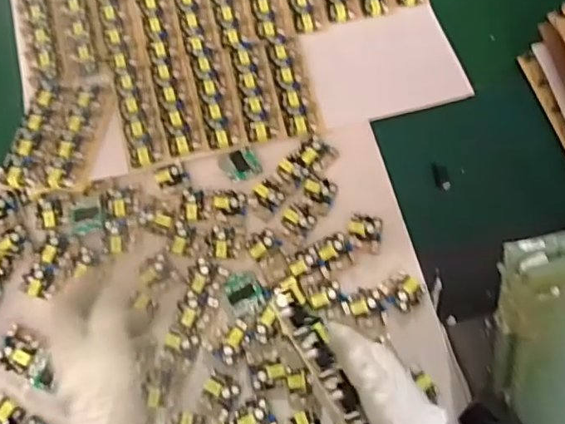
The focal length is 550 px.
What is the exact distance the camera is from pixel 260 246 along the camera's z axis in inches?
22.48

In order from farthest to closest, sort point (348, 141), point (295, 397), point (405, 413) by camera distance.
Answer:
1. point (348, 141)
2. point (295, 397)
3. point (405, 413)

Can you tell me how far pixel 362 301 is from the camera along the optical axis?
0.56 metres

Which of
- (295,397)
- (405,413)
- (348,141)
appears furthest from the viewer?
(348,141)

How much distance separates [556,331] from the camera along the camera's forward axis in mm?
408

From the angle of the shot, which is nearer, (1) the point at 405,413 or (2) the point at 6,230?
(1) the point at 405,413

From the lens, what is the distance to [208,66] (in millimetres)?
627

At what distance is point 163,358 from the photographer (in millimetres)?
546

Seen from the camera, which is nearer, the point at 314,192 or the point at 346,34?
the point at 314,192

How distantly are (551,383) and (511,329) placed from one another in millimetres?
68

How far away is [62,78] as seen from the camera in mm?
621

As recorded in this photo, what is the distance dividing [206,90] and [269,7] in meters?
0.14

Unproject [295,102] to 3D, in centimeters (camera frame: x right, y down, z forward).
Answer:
(1.5, -12.5, 60.8)

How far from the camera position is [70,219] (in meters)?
0.58

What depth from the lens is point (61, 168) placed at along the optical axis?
22.47 inches

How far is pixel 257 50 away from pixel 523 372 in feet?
1.42

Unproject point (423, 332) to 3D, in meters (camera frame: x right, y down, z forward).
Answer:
(0.138, 0.116, 0.552)

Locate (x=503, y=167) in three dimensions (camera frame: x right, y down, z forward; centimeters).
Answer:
(24.4, -5.1, 60.4)

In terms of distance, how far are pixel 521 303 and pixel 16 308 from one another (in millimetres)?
463

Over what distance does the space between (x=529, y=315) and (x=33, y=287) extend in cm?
45.2

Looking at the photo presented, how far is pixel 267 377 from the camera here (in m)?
0.54

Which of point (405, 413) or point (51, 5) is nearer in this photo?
point (405, 413)

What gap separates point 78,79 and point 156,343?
0.31 meters
